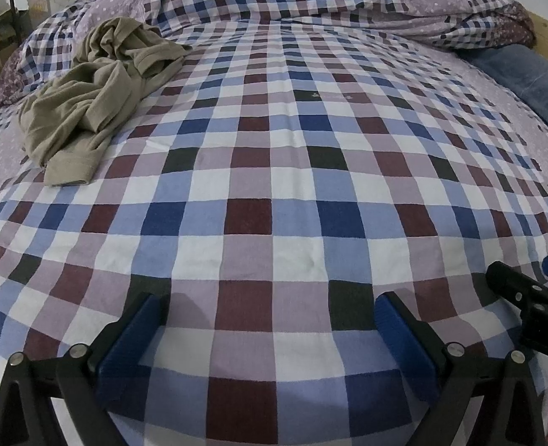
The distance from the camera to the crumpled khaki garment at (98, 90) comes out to 192 mm.
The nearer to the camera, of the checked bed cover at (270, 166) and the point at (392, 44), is the checked bed cover at (270, 166).
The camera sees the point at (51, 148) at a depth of 164 mm.
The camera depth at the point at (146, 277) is 113 mm.
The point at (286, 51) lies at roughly 325 mm from the camera.
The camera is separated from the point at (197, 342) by 90 mm.
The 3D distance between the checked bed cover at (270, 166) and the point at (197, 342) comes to 112 mm.
